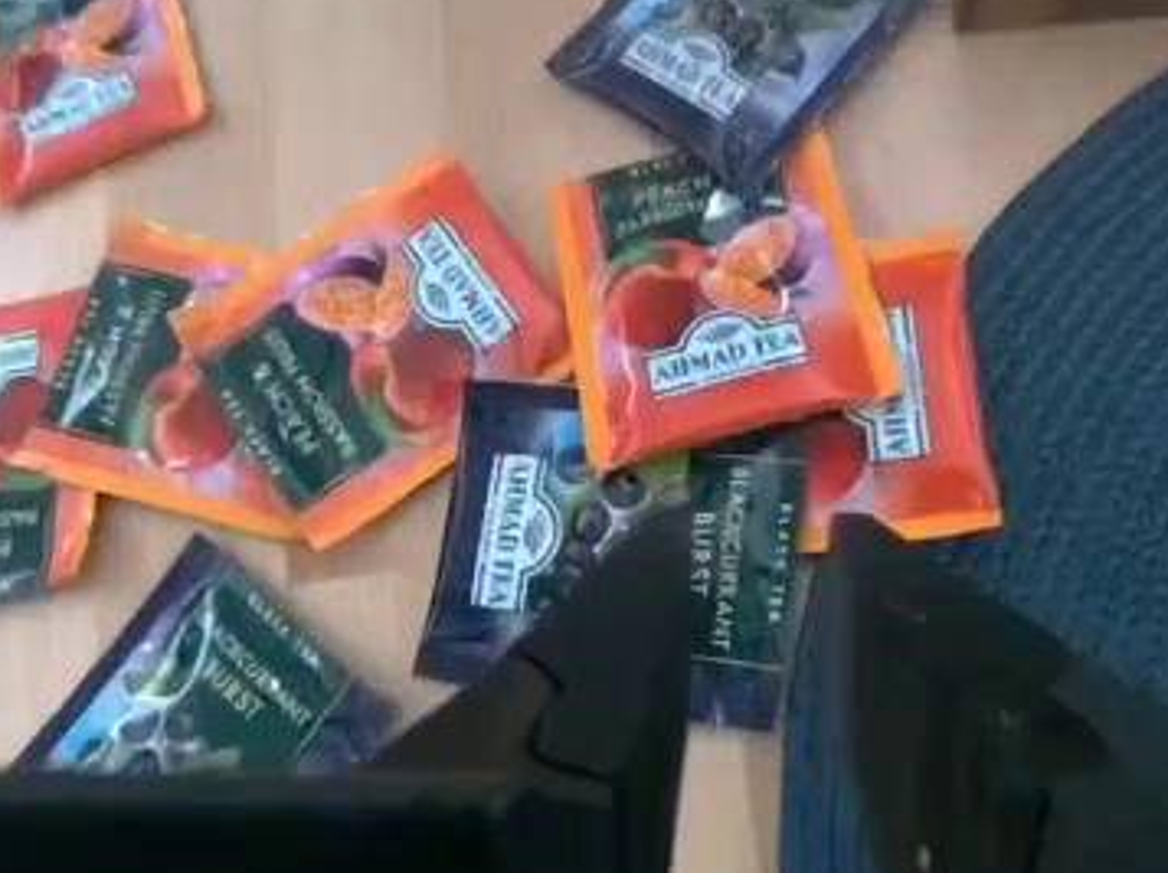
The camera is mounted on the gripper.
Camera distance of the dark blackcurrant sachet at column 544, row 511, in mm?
approximately 221 mm
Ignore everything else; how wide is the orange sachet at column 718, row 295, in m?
approximately 0.063 m
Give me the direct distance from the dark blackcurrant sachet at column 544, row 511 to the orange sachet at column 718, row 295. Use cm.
approximately 5.8 cm
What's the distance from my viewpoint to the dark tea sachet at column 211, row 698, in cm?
approximately 22.2 cm
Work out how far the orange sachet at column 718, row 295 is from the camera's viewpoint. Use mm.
approximately 226 mm
